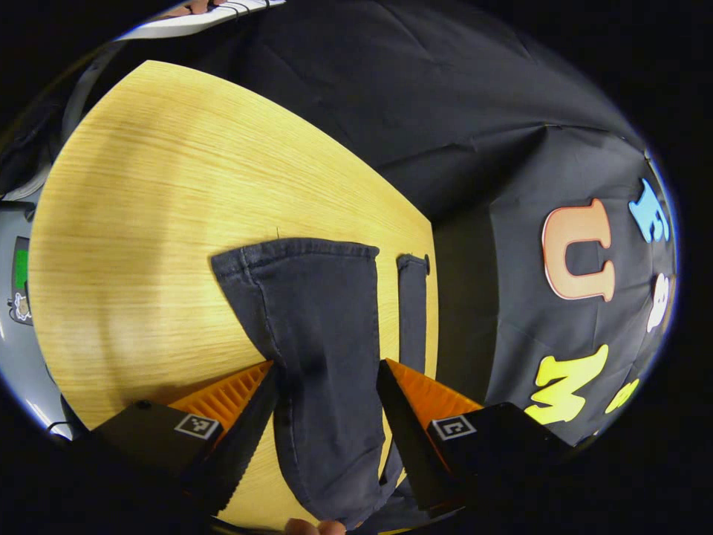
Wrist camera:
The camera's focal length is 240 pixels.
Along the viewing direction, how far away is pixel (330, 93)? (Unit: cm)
Estimated at 45.0 centimeters.
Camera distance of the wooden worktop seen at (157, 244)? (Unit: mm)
It's 80 millimeters away.
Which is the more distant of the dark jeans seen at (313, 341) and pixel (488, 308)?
Pixel (488, 308) is further.
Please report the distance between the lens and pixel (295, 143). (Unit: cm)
I'd estimate 17.0 centimeters.
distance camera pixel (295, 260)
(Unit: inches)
Its depth is about 6.2 inches.
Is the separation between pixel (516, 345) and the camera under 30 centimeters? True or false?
False.
